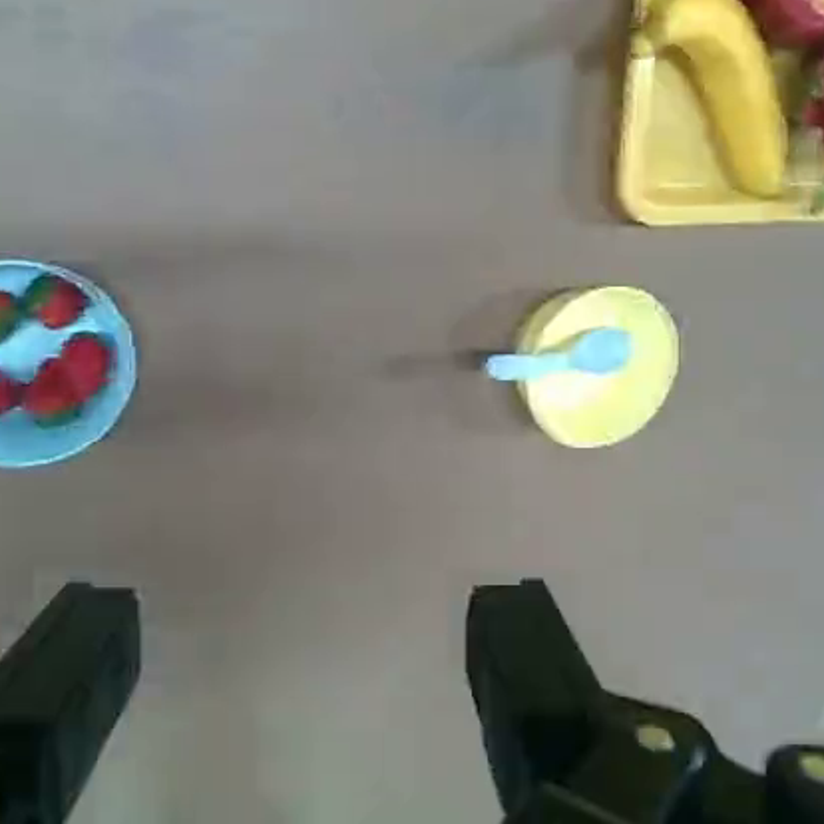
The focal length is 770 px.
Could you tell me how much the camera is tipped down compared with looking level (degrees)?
60
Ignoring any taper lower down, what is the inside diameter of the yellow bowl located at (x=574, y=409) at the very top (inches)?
4.2
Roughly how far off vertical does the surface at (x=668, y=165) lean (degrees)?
88
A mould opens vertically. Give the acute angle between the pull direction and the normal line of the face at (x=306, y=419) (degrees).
0
